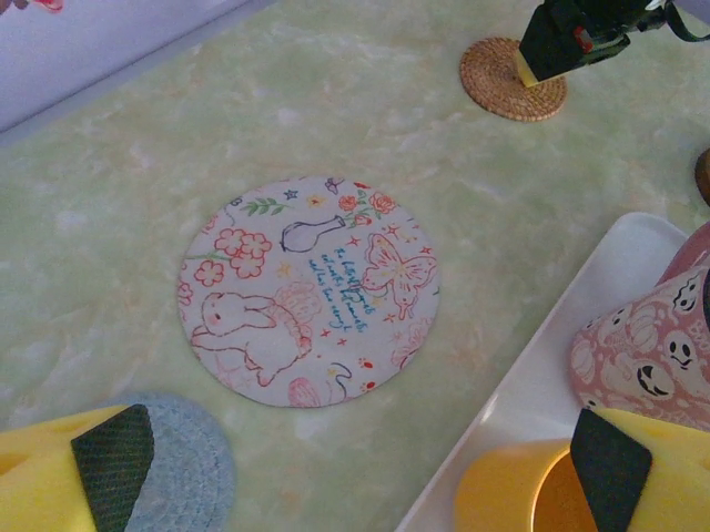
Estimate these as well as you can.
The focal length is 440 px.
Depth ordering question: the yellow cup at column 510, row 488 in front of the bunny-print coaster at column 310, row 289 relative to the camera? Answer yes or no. yes
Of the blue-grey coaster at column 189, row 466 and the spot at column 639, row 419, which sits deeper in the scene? the blue-grey coaster at column 189, row 466
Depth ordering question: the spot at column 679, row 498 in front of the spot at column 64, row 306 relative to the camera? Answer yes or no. yes
